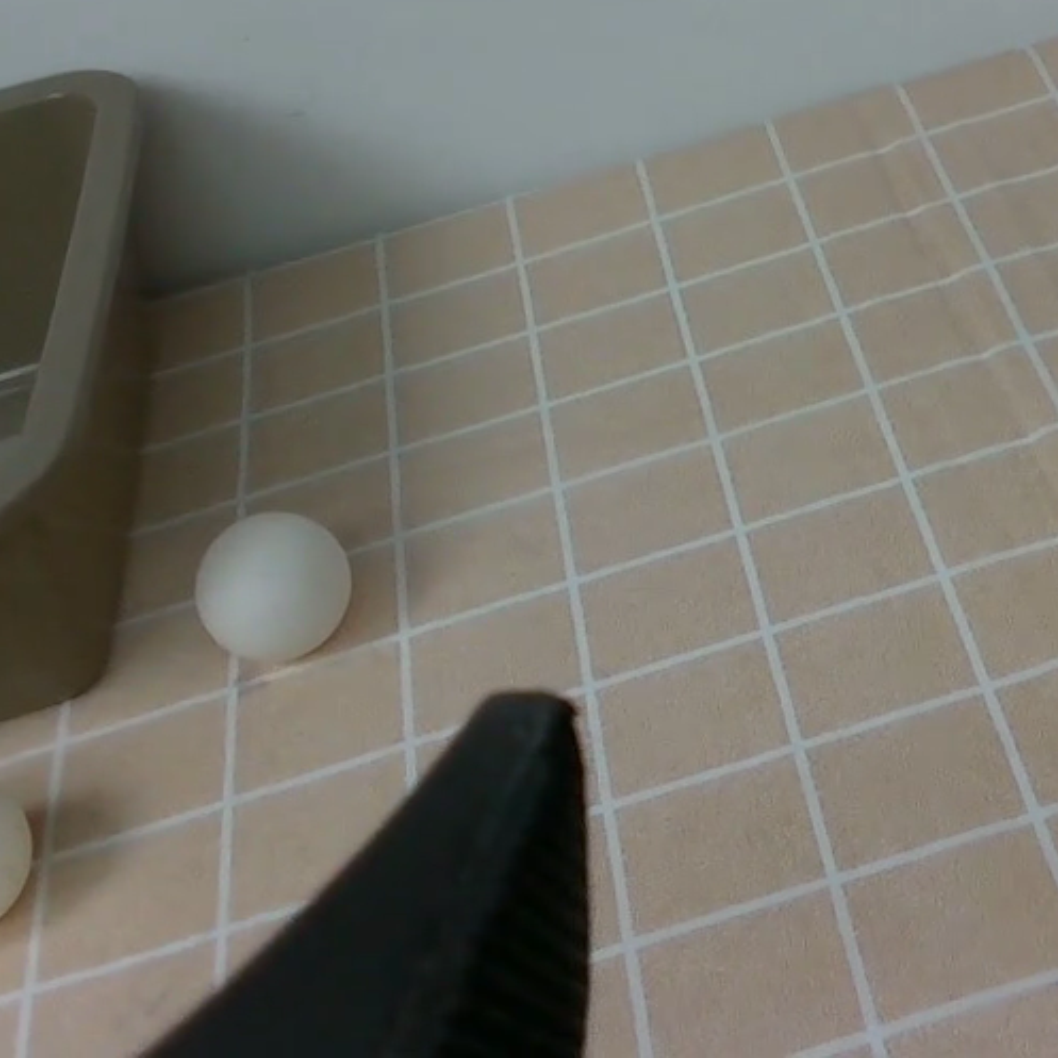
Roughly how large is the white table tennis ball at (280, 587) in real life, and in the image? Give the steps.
True size ≈ 3.9 cm
Opposite edges: (196, 587), (350, 587)
Apparent size = 350 - 196 = 154 px
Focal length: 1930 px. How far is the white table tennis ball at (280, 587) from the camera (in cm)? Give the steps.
Depth = focal length · true size / apparent size = 1930 · 3.9 / 154 = 48.9 cm
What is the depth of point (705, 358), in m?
0.593
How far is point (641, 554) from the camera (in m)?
0.533
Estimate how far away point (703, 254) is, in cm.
63.6
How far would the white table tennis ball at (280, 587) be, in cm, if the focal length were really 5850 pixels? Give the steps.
Depth = focal length · true size / apparent size = 5850 · 3.9 / 154 = 148.1 cm
